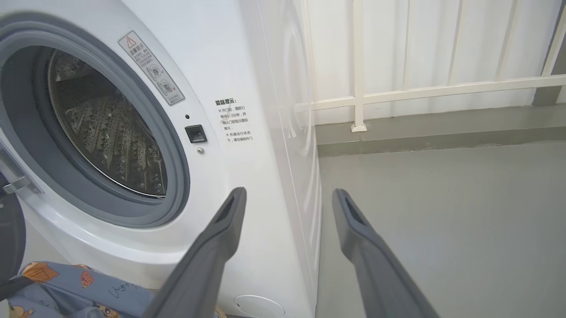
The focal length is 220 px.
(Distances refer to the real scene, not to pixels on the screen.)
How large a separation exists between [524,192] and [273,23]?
85.1 cm

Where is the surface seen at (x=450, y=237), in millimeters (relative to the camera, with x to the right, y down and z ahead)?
(430, 205, 548)

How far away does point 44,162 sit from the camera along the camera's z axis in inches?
14.22

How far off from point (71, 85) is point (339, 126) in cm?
95.9

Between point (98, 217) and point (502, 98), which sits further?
point (502, 98)

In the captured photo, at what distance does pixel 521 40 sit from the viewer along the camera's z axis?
0.741 meters

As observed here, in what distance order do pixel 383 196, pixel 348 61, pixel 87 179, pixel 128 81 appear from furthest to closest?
pixel 348 61
pixel 383 196
pixel 87 179
pixel 128 81

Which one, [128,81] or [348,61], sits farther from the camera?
[348,61]

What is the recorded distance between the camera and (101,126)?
52.2 cm

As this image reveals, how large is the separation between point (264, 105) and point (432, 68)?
3.021 ft

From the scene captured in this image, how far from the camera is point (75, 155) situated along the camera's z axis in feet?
1.370

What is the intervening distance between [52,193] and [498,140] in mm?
1350

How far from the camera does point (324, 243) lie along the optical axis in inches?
24.30

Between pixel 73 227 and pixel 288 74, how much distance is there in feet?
1.712

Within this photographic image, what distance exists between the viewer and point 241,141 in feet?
0.741

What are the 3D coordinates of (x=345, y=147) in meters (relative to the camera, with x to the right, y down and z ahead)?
(0.267, -0.049, 0.952)

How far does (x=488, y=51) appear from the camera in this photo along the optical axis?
0.776m

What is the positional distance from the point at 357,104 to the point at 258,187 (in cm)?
80.4

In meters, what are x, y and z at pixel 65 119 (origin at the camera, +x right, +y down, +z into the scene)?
(-0.436, -0.077, 0.408)

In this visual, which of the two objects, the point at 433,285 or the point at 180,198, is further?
the point at 433,285

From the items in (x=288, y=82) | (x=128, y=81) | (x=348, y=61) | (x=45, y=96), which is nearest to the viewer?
(x=128, y=81)

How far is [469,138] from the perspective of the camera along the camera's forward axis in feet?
2.733

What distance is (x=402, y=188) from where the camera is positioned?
0.736 m
